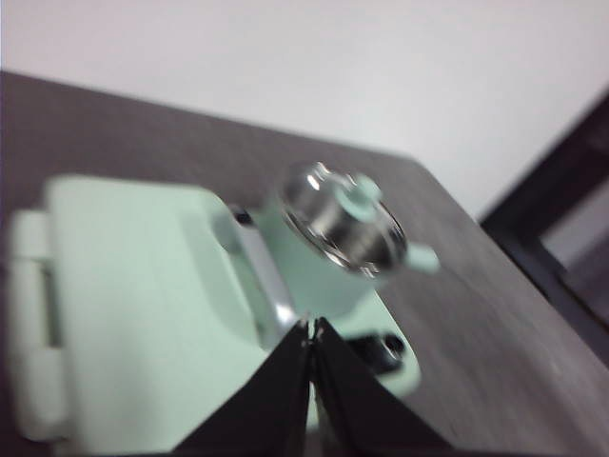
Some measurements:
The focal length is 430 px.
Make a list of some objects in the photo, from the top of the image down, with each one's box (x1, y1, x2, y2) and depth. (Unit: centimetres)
1. mint green toy stove: [9, 176, 421, 454], 31.1 cm
2. mint green pot: [256, 196, 440, 318], 41.1 cm

